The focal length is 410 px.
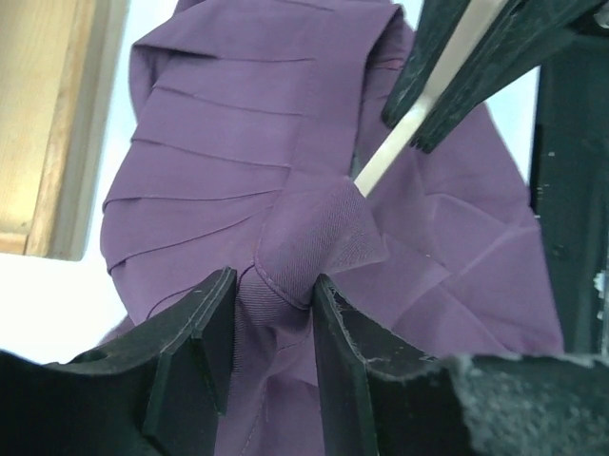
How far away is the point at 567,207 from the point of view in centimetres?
35.6

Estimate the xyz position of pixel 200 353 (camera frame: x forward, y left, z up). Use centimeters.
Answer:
(9.4, 2.4, -2.9)

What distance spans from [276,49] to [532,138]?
23.5 cm

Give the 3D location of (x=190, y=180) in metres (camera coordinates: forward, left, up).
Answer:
(0.278, 0.078, 0.033)

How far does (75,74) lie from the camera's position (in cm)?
31.0

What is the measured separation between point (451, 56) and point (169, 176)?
0.664 feet

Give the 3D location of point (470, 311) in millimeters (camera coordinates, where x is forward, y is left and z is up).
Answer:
(302, -120, -60)

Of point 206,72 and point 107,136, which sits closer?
point 206,72

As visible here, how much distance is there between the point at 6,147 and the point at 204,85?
0.642 ft

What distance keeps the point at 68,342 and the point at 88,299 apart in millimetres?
37

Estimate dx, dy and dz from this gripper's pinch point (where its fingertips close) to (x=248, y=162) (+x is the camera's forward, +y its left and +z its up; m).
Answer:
(0.129, 0.027, 0.062)

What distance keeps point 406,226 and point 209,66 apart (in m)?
0.185

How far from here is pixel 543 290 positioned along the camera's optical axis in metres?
0.312

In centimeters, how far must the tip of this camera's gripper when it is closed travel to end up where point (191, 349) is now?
6.2

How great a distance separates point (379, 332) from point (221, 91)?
249 mm

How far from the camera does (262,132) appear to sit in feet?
0.930

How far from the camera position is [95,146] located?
342mm

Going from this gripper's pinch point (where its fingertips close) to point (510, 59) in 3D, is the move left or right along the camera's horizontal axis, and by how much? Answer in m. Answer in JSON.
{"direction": "right", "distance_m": 0.077}

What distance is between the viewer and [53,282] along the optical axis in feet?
1.092

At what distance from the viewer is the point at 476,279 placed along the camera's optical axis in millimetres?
306

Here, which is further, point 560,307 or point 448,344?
point 560,307

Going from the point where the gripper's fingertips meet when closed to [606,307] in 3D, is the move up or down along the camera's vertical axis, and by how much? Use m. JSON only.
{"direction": "down", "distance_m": 0.047}

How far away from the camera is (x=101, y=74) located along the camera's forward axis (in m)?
0.339

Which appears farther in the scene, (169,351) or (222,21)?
(222,21)

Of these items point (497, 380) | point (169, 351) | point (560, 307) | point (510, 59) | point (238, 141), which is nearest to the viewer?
point (497, 380)

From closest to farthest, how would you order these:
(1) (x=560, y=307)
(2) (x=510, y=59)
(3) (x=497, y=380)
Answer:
(3) (x=497, y=380), (2) (x=510, y=59), (1) (x=560, y=307)

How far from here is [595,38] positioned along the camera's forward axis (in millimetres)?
382
